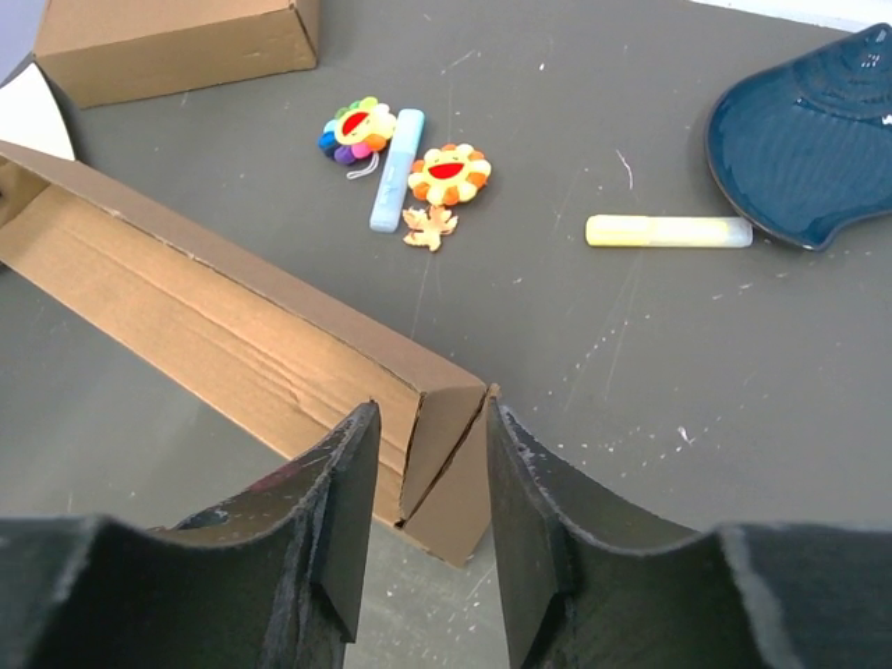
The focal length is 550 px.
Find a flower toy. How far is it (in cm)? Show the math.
Position in the image: (360, 128)
Endpoints: (336, 161), (388, 106)
Size in the image = √((388 − 336)² + (161 − 106)²) = 76 px
Real size ≈ 7.0 cm
Distance = focal length × real size ÷ size in the image = 550 × 7.0 ÷ 76 = 50.7 cm
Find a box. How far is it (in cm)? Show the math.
Position in the image: (106, 52)
Endpoints: (35, 53), (315, 53)
Size in the image = 315 − 35 = 280 px
Real size ≈ 26.1 cm
Distance = focal length × real size ÷ size in the image = 550 × 26.1 ÷ 280 = 51.3 cm
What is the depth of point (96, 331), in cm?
46.0
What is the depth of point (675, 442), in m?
0.36
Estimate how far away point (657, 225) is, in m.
0.41
